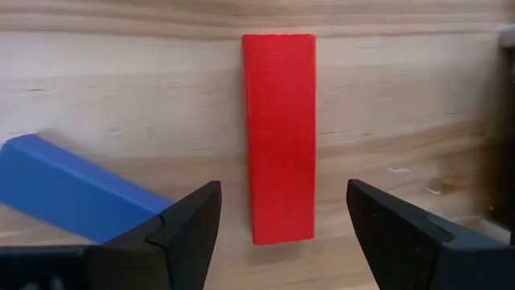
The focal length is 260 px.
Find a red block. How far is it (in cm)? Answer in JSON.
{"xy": [278, 55], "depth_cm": 10.3}
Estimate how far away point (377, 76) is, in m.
0.126
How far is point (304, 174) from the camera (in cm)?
11.7
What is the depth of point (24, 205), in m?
0.103
